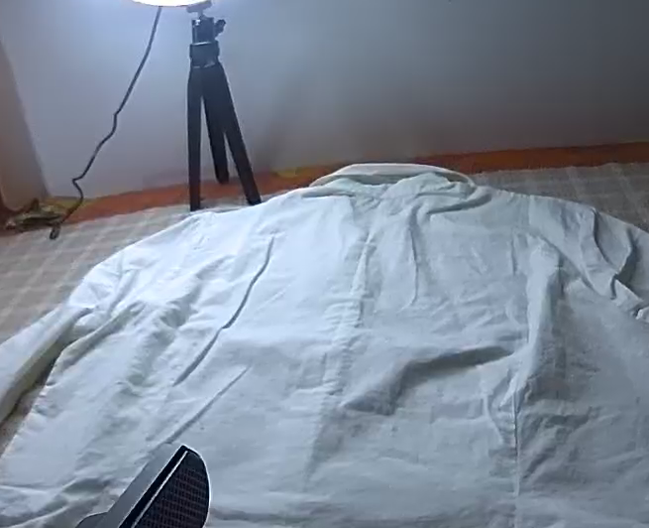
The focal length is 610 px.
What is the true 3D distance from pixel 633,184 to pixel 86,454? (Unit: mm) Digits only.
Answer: 532
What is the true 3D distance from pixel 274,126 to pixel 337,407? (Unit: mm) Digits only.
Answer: 439
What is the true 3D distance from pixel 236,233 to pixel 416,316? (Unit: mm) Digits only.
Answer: 223
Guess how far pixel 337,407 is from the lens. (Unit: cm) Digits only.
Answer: 34.6
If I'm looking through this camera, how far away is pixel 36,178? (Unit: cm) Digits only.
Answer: 77.3
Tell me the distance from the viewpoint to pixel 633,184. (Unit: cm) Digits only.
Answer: 54.2
